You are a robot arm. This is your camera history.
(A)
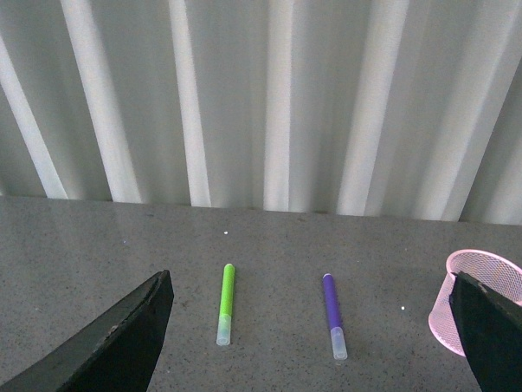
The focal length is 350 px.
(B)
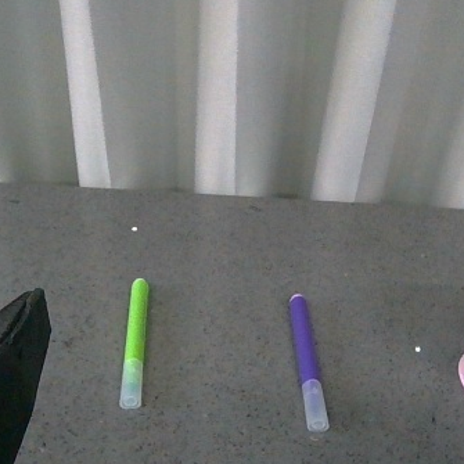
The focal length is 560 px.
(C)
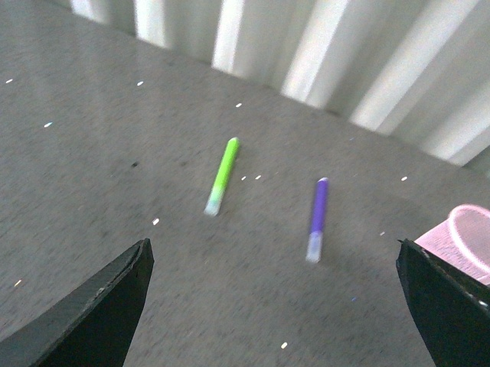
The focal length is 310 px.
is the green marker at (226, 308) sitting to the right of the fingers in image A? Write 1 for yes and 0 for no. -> 0
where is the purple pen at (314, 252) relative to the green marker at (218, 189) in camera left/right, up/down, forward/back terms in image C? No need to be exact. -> right 120mm; down 79mm; back 18mm
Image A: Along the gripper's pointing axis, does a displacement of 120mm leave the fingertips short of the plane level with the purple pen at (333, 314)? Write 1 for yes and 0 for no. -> 1
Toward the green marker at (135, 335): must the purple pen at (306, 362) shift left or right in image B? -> left
